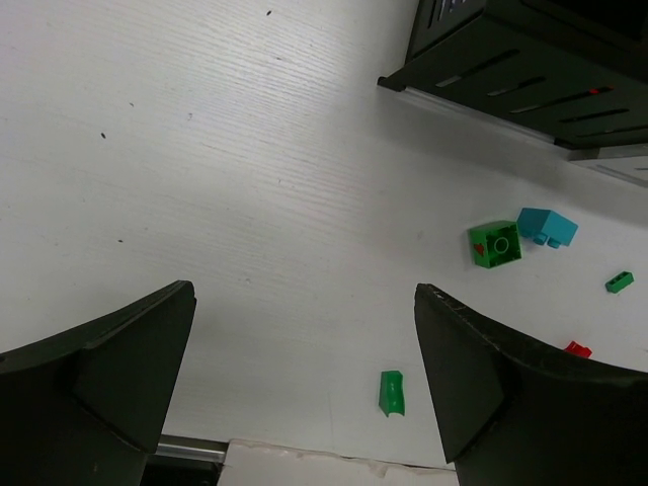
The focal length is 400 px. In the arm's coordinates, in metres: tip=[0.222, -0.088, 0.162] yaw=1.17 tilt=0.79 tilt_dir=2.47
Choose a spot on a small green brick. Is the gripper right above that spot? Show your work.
Small green brick: at (493, 240)
Spot straight below the gripper: (257, 243)
Error right in the picture ≈ 0.187 m
Error up in the picture ≈ -0.001 m
Picture right, in the arm's axes = (cos(yaw), sin(yaw)) = (cos(1.17), sin(1.17)) = (0.390, 0.921)
Picture up, in the arm's axes = (-sin(yaw), cos(yaw)) = (-0.921, 0.390)
Move = error right · picture right + error up · picture up = 0.187 · (0.390, 0.921) + (-0.001) · (-0.921, 0.390) = (0.074, 0.172) m
Goal = tip + move = (0.222, -0.088) + (0.074, 0.172) = (0.296, 0.084) m
Distance to move = √(0.074² + 0.172²) = 0.187 m
Lined up (within 0.02 m)? 0.187 ≥ 0.02, so no
